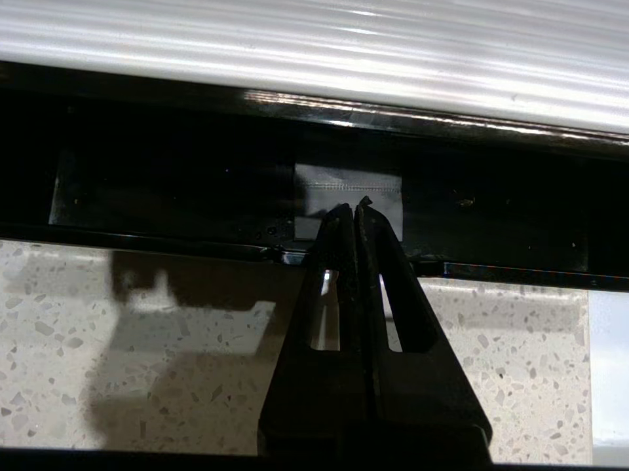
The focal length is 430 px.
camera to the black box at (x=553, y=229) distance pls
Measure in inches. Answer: 6.3
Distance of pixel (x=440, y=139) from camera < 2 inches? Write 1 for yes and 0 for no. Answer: 0
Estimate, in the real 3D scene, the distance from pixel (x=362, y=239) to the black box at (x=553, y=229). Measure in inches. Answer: 3.6
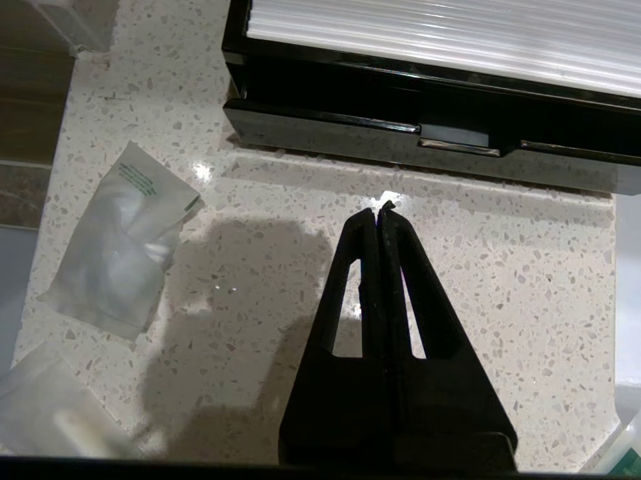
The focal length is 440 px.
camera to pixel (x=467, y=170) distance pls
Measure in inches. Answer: 8.7
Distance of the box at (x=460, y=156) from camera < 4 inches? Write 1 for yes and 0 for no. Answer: 0
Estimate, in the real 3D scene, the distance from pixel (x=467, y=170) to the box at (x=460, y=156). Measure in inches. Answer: 0.8
